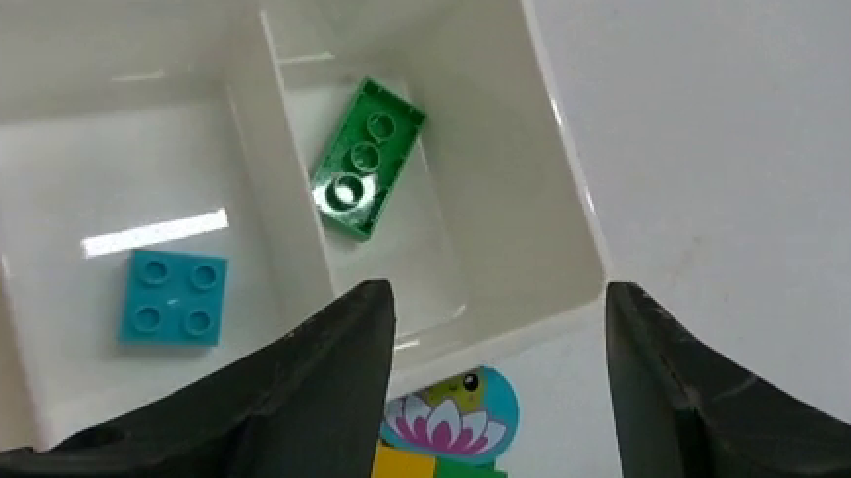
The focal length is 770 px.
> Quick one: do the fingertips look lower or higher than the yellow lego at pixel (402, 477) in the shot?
The fingertips are higher in the shot.
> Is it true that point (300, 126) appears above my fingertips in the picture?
Yes.
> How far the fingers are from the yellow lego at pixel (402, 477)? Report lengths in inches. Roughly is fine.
It measures 6 in.
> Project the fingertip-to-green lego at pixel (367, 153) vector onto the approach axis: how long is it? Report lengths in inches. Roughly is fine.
Looks like 6 in.
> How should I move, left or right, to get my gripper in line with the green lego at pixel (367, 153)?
My answer: left.
